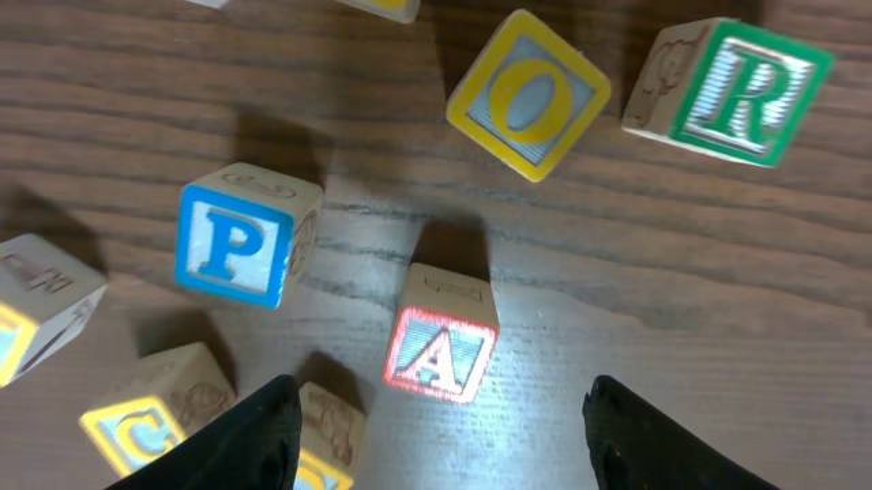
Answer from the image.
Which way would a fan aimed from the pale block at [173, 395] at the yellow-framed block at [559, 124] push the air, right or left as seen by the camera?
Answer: Right
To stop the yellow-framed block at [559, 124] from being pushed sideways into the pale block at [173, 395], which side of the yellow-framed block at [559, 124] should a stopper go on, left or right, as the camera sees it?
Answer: Left
